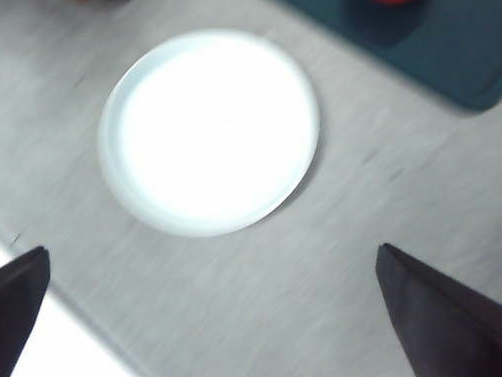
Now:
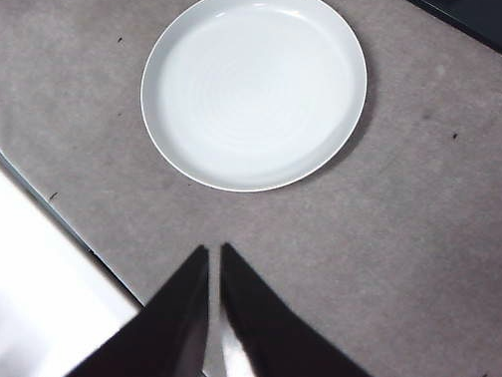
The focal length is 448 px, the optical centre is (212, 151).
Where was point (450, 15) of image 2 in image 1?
[389, 61]
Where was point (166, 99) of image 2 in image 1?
[128, 140]
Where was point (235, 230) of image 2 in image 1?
[197, 268]
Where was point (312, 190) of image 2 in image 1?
[268, 228]
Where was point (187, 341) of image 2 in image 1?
on the gripper
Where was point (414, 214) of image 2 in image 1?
[362, 248]
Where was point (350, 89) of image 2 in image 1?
[301, 131]
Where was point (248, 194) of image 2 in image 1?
[209, 233]
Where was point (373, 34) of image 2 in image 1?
[320, 78]
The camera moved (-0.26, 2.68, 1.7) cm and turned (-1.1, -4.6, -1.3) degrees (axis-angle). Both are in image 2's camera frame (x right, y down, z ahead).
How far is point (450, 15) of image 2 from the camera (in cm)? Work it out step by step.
Same point in image 1: (389, 61)
Lens distortion: small
Without the rotation = (389, 61) rotated by (1.1, 4.6, 1.3) degrees = (435, 53)
Parallax in y = 53 − 15 = 38 px
Pixels from centre = 53 − 151 = -98 px
Depth = (focal length × move down − pixels from centre × move ahead) / parallax = (448 × 2.68 − (-98) × 1.7) / 38 = (1200.64 − (-166.6)) / 38 = 1367.24 / 38 = 36.0 cm
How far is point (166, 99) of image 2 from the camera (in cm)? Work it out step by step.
Same point in image 1: (128, 140)
Lens distortion: small
Without the rotation = (128, 140) rotated by (1.1, 4.6, 1.3) degrees = (165, 130)
Parallax in y = 130 − 99 = 31 px
Pixels from centre = 130 − 151 = -21 px
Depth = (focal length × move down − pixels from centre × move ahead) / parallax = (448 × 2.68 − (-21) × 1.7) / 31 = (1200.64 − (-35.7)) / 31 = 1236.34 / 31 = 39.9 cm
